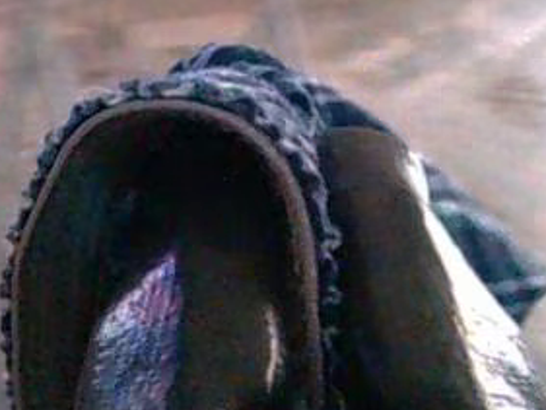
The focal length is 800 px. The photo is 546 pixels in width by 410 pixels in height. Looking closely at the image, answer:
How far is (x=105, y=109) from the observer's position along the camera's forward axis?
0.076 m

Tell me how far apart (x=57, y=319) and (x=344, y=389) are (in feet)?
0.107

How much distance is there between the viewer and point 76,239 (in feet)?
0.260

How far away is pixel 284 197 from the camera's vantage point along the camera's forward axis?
0.068m

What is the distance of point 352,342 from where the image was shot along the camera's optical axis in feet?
0.212

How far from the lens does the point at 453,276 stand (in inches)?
2.59

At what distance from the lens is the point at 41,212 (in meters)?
0.079

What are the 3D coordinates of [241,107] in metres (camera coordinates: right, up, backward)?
(-0.003, 0.009, -0.072)

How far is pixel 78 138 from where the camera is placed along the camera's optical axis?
0.248 feet

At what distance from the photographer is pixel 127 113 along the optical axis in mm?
74

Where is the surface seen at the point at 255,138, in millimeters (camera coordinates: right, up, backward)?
(-2, 6, -71)

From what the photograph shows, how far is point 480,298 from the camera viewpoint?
66mm

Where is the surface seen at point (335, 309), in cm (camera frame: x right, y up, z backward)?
(0.5, -0.8, -6.6)
